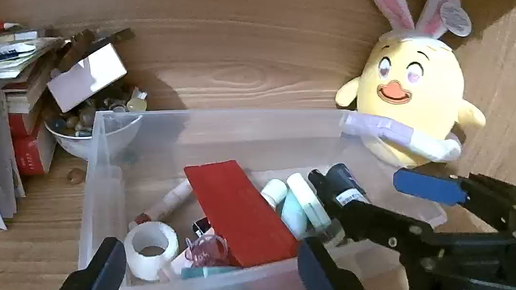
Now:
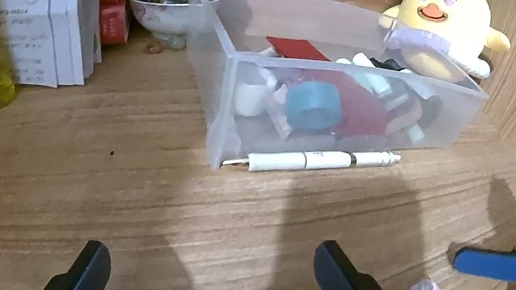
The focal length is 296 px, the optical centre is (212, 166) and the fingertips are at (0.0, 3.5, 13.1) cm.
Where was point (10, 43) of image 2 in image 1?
out of view
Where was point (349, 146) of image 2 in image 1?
out of view
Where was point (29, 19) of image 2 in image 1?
out of view
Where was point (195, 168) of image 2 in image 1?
out of view
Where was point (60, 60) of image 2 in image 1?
out of view
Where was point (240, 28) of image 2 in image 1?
[160, 153]
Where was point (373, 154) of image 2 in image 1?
out of view
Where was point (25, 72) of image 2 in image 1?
out of view
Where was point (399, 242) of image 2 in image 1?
out of view
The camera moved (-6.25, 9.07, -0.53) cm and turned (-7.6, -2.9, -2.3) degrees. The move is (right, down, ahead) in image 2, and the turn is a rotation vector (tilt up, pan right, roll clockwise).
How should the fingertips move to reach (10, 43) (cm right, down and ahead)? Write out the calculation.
Same point in image 1: out of view, so can't triangulate
Depth ≈ 19.5 cm
Right of the camera ≈ -17.4 cm
Down from the camera ≈ -10.6 cm
From the fingertips = (right, down, depth) − fingertips = (-17.4, -10.6, 19.5) − (0.0, 3.5, 13.1) = (-17.4, -14.1, 6.4) cm
Between the fingers? no
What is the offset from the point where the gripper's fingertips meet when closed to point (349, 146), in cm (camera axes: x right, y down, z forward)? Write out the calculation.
Same point in image 1: out of view, so can't triangulate
Depth ≈ 20.2 cm
Right of the camera ≈ 10.2 cm
Down from the camera ≈ -1.5 cm
From the fingertips = (right, down, depth) − fingertips = (10.2, -1.5, 20.2) − (0.0, 3.5, 13.1) = (10.2, -5.0, 7.1) cm
Between the fingers? no
